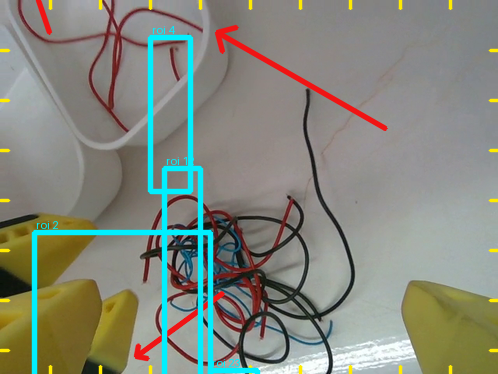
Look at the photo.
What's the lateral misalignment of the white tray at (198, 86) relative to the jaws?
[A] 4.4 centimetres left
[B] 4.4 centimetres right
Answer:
A
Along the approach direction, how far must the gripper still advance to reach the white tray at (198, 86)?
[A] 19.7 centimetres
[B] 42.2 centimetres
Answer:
A
